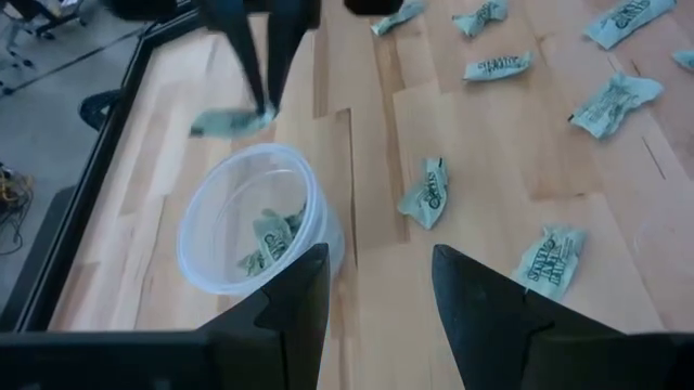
Q: Which side of the frame must the pale green Stevia sachet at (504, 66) be shifted toward so it is in line with the gripper?
A: left
Q: is the translucent whitish cup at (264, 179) on the right of the claw? (yes/no)
A: no
Q: Ignoring left and right, is the pale green Stevia sachet up or down from the translucent whitish cup in the picture?
A: up
